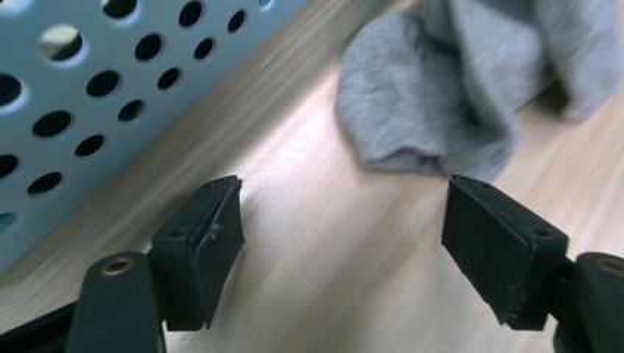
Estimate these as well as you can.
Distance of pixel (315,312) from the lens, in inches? 4.2 in.
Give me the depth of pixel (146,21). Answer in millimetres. 81 mm.
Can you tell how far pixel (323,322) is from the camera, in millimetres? 105 mm.
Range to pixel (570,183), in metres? 0.125 m.
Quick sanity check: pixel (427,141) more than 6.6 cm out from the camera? Yes.
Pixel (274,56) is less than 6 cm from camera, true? No.
